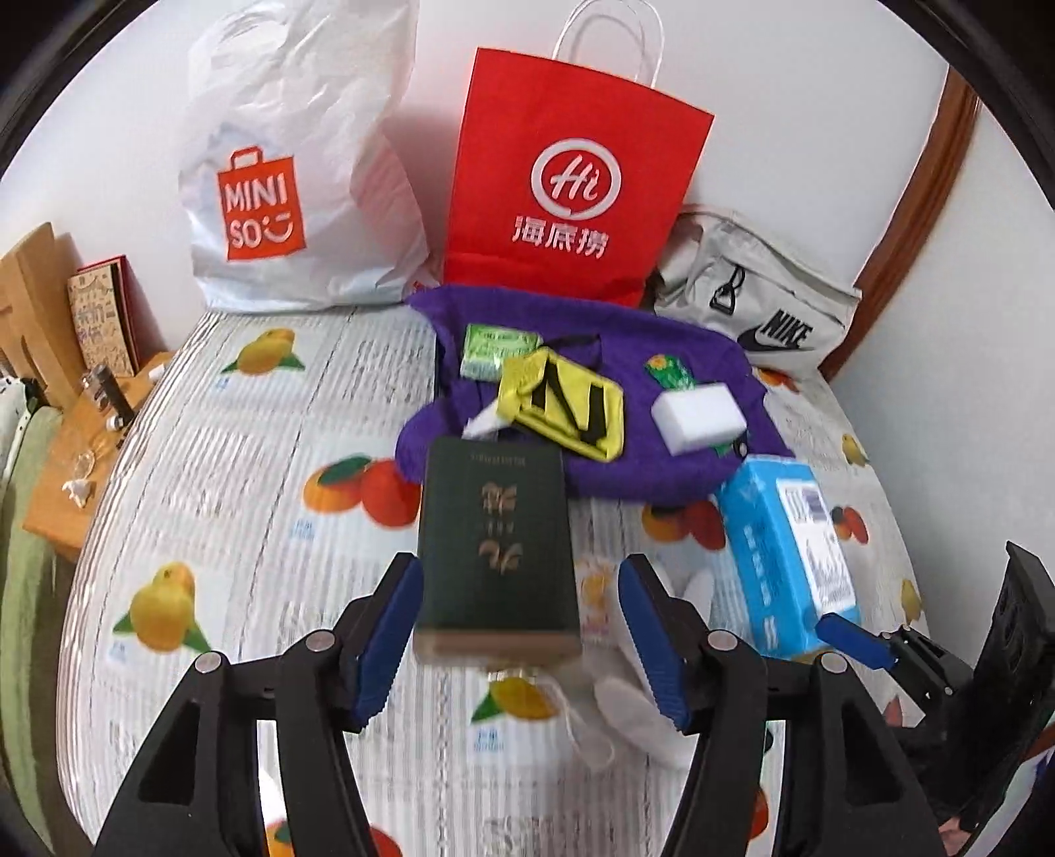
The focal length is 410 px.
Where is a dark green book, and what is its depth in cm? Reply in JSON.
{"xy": [500, 602], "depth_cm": 17.7}
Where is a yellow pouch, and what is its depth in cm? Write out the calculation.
Location: (547, 394)
Opposite edges: (502, 372), (623, 428)
Apparent size = √((623 − 502)² + (428 − 372)²) = 133 px
True size ≈ 10.0 cm
Distance = focal length × true size / apparent size = 410 × 10.0 / 133 = 30.8 cm
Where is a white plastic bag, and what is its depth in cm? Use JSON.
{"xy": [734, 281], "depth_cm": 40.0}
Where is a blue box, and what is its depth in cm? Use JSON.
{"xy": [789, 558], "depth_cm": 23.5}
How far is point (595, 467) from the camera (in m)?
0.270
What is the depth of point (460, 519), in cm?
19.7
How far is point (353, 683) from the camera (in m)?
0.066
